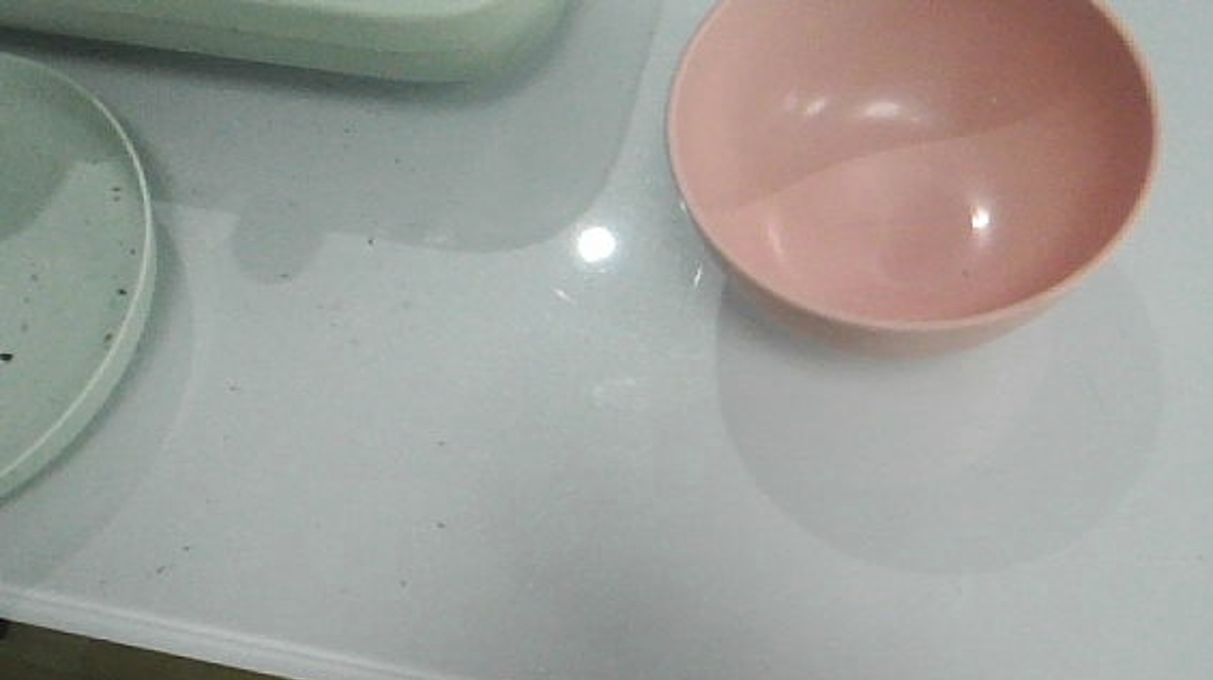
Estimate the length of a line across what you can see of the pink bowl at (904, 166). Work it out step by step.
Actual size ≈ 13.0 cm
Opposite edges: (673, 165), (1153, 165)
Apparent size = 1153 - 673 = 480 px
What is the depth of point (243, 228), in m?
0.364
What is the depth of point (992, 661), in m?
0.298
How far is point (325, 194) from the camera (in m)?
0.367
